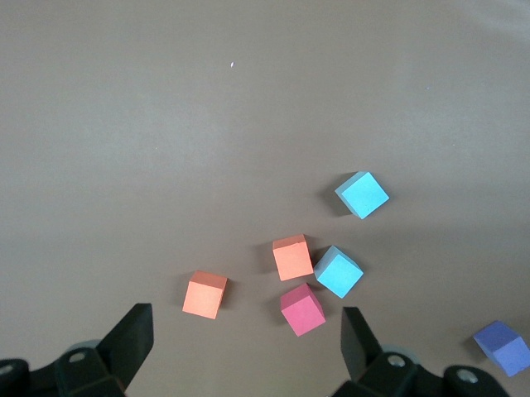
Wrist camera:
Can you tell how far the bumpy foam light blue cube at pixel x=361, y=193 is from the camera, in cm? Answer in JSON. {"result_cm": 54.6}
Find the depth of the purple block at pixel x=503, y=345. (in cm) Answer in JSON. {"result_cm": 58.9}
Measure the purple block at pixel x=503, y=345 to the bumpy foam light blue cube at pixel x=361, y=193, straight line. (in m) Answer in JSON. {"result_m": 0.395}
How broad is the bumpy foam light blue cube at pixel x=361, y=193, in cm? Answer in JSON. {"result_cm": 6.4}
